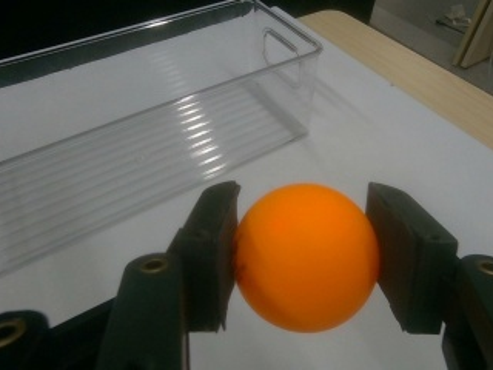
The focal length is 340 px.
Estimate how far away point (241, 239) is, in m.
0.078
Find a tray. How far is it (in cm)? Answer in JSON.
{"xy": [82, 107], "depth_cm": 29.0}
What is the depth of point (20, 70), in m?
0.213
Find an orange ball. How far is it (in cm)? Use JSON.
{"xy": [305, 244], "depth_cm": 7.2}
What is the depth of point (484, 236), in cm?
21.5
